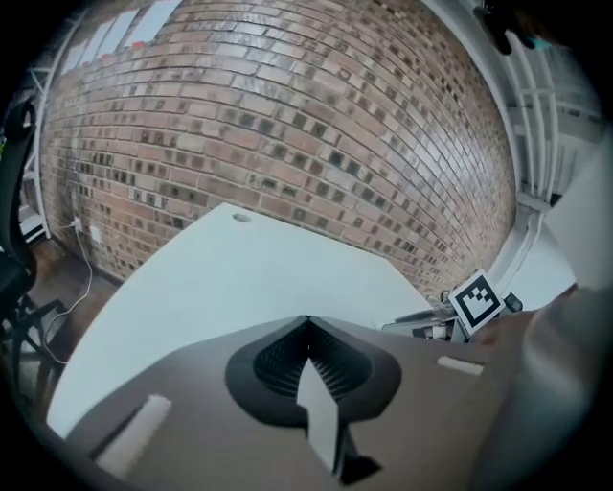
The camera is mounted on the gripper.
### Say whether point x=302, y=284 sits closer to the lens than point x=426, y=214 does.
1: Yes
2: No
1

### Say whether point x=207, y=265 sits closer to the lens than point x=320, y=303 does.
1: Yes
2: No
1

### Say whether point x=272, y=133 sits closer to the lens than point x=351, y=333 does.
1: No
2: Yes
1

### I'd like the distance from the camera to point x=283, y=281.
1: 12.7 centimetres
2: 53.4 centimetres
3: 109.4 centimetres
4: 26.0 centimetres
4

